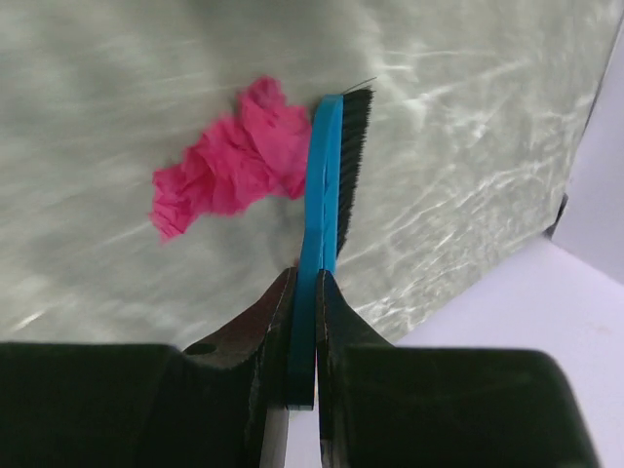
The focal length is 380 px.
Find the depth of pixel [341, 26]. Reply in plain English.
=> The depth is 17.2 centimetres.
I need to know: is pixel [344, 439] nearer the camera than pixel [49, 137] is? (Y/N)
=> Y.
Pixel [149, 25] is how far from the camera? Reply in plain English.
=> The camera is 13.3 centimetres from pixel [149, 25].
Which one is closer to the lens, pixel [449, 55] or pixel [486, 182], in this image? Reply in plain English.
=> That would be pixel [449, 55].
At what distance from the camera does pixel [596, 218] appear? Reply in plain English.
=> About 41.6 centimetres.
